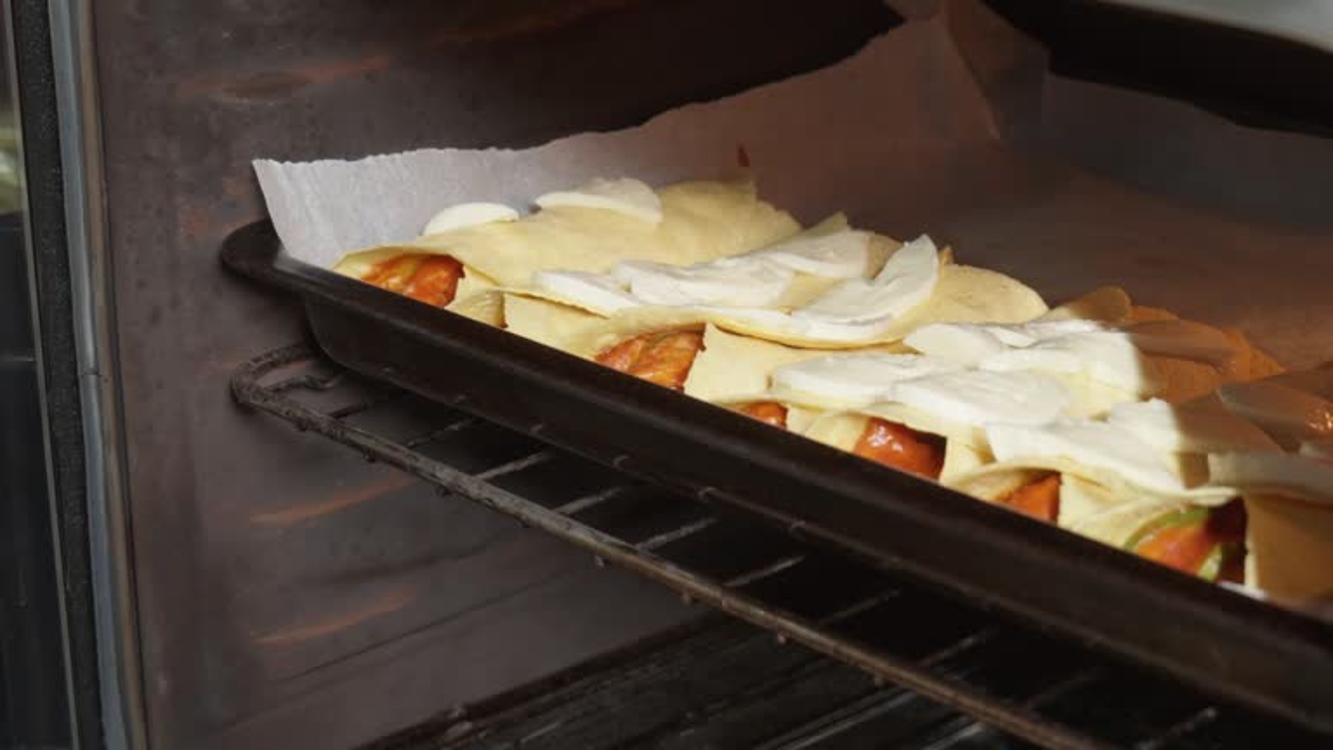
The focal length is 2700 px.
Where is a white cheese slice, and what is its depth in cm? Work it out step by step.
Position in the image: (1087, 450)
Edge pixels: (986, 429), (1182, 480)
Span in pixels = sqrt((1182 - 986)^2 + (480 - 429)^2) = 203 px
True span: about 6.5 cm
Distance from the camera = focal length * true span / span in pixels = 2700 * 6.5 / 203 = 86.5 cm
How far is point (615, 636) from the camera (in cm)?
118.1
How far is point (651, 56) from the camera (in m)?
1.190
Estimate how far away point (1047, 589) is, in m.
0.760
